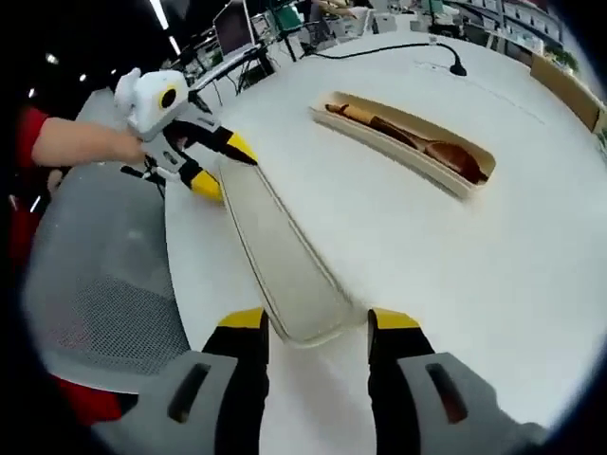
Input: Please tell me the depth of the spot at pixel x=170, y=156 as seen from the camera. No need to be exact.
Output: ~17 cm.
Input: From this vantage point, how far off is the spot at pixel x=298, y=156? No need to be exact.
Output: ~23 cm.
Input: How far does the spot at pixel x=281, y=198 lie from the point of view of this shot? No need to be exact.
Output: ~21 cm.
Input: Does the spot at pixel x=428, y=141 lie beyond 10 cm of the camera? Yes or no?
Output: Yes.
